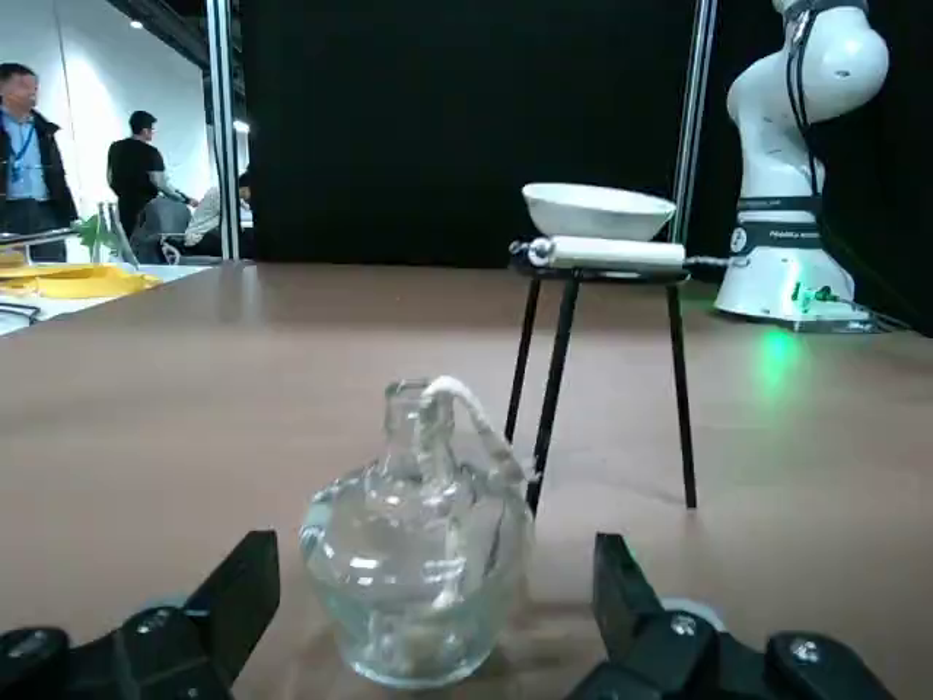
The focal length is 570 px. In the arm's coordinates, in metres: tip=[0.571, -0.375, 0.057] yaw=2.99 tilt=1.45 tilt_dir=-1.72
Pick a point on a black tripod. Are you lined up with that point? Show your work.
Black tripod: pixel (556, 379)
Going straight down, the gripper lands at: (438, 602)
Offset right in the picture ≈ 0.042 m
Offset up in the picture ≈ 0.087 m
Picture right, in the arm's axes = (cos(yaw), sin(yaw)) = (cos(2.99), sin(2.99)) = (-0.989, 0.151)
Picture up, in the arm's axes = (-sin(yaw), cos(yaw)) = (-0.151, -0.989)
Move = offset right * picture right + offset up * picture up = 0.042 * (-0.989, 0.151) + 0.087 * (-0.151, -0.989) = (-0.055, -0.080) m
Target = tip + move = (0.571, -0.375) + (-0.055, -0.080) = (0.516, -0.455) m
Distance to move = sqrt((-0.055)^2 + (-0.080)^2) = 0.097 m
Lined up (within 0.02 m)? 0.097 >= 0.02, so no
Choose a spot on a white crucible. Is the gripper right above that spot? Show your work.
White crucible: pixel (598, 213)
Going straight down, the gripper lands at: (438, 602)
Offset right in the picture ≈ 0.055 m
Offset up in the picture ≈ 0.089 m
Picture right, in the arm's axes = (cos(yaw), sin(yaw)) = (cos(2.99), sin(2.99)) = (-0.989, 0.151)
Picture up, in the arm's axes = (-sin(yaw), cos(yaw)) = (-0.151, -0.989)
Move = offset right * picture right + offset up * picture up = 0.055 * (-0.989, 0.151) + 0.089 * (-0.151, -0.989) = (-0.068, -0.080) m
Target = tip + move = (0.571, -0.375) + (-0.068, -0.080) = (0.503, -0.455) m
Distance to move = sqrt((-0.068)^2 + (-0.080)^2) = 0.105 m
Lined up (within 0.02 m)? 0.105 >= 0.02, so no
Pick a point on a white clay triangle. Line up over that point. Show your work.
White clay triangle: pixel (604, 253)
Going straight down, the gripper lands at: (438, 602)
Offset right in the picture ≈ 0.058 m
Offset up in the picture ≈ 0.088 m
Picture right, in the arm's axes = (cos(yaw), sin(yaw)) = (cos(2.99), sin(2.99)) = (-0.989, 0.151)
Picture up, in the arm's axes = (-sin(yaw), cos(yaw)) = (-0.151, -0.989)
Move = offset right * picture right + offset up * picture up = 0.058 * (-0.989, 0.151) + 0.088 * (-0.151, -0.989) = (-0.071, -0.078) m
Target = tip + move = (0.571, -0.375) + (-0.071, -0.078) = (0.500, -0.453) m
Distance to move = sqrt((-0.071)^2 + (-0.078)^2) = 0.105 m
Lined up before the move (within 0.02 m)? 0.105 >= 0.02, so no
